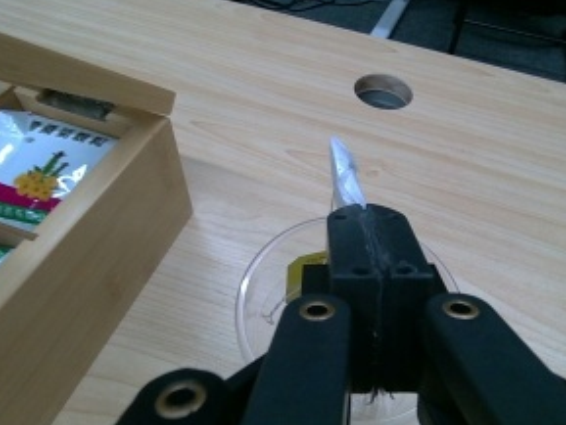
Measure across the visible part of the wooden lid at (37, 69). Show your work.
Real span ≈ 1.3 cm
Opposite edges: (32, 86), (45, 49)
Span in pixels = sqrt((45 - 32)^2 + (86 - 49)^2) = 39 px
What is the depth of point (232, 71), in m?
0.357
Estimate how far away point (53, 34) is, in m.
0.368
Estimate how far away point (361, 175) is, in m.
0.295
